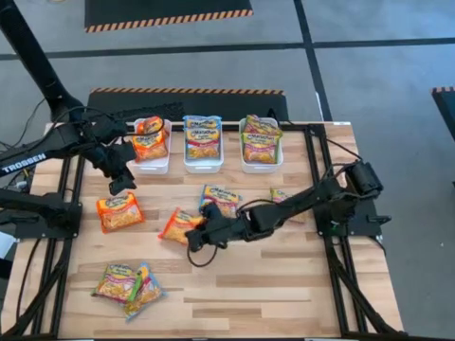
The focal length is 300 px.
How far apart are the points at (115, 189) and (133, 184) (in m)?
0.097
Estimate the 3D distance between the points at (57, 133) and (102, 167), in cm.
15.1
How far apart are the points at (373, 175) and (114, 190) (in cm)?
61.6
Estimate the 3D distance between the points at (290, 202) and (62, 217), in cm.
66.8
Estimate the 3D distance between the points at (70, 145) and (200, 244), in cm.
40.4
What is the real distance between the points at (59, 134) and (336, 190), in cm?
63.6
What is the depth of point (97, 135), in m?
0.752
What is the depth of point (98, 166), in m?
0.803
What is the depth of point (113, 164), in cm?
81.4
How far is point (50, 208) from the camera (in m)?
0.880
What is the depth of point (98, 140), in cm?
73.8
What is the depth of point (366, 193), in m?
0.669
